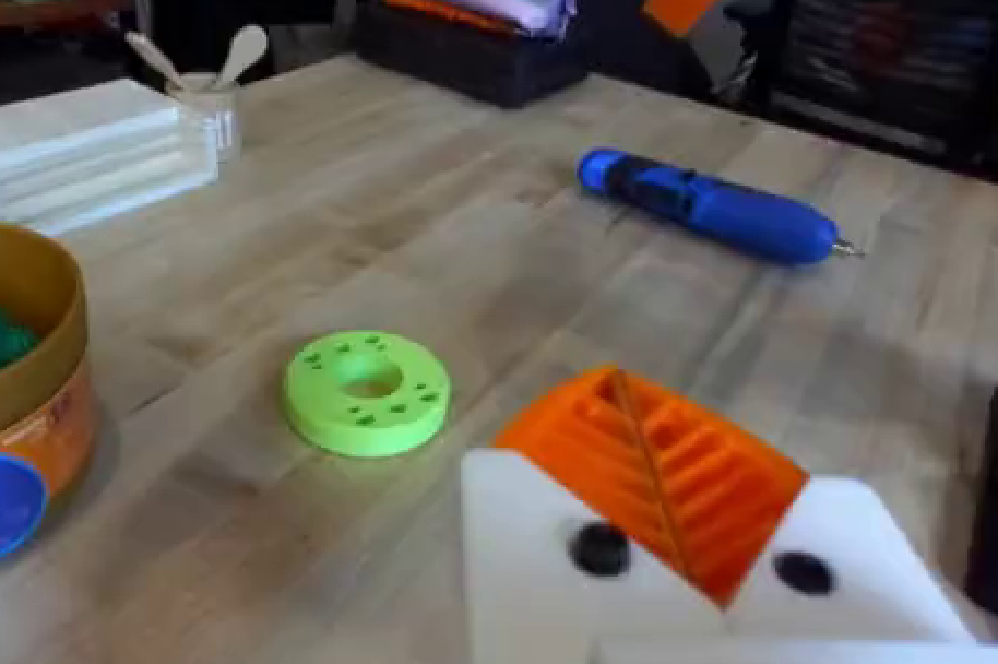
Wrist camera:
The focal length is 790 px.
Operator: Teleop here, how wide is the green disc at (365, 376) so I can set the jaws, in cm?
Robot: 8.5 centimetres
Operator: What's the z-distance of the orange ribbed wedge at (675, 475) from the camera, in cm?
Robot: 13.4 centimetres
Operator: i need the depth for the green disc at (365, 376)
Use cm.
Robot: 43.8 centimetres
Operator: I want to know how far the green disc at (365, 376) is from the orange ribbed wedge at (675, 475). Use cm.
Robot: 31.3 centimetres
